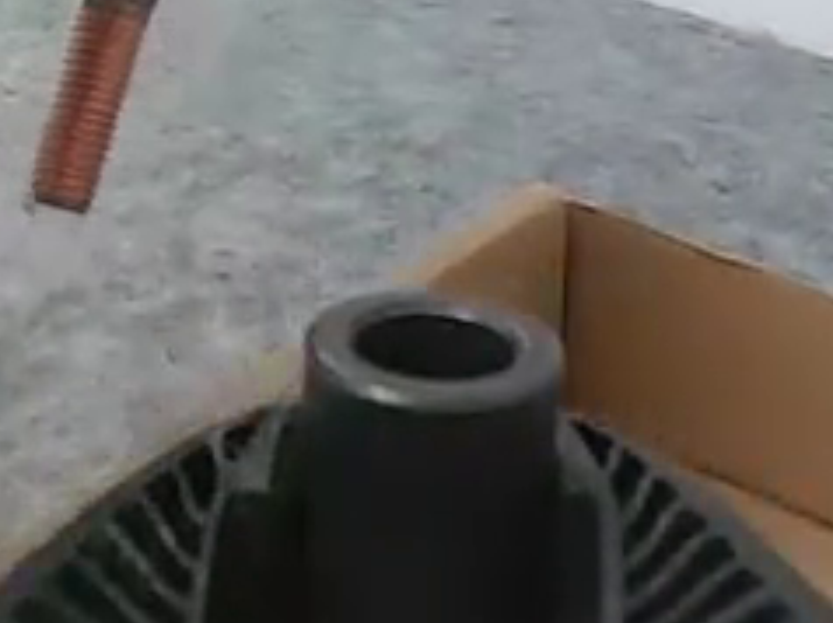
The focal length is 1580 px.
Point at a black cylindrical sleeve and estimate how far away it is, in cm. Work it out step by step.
Location: (414, 614)
Endpoints: (303, 552), (558, 563)
Size in pixels = √((558 - 303)² + (563 - 552)²) = 255 px
True size ≈ 1.9 cm
Distance from the camera = focal length × true size / size in pixels = 1580 × 1.9 / 255 = 11.8 cm
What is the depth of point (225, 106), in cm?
35.8
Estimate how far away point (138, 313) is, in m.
0.28
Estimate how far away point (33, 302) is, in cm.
28.3
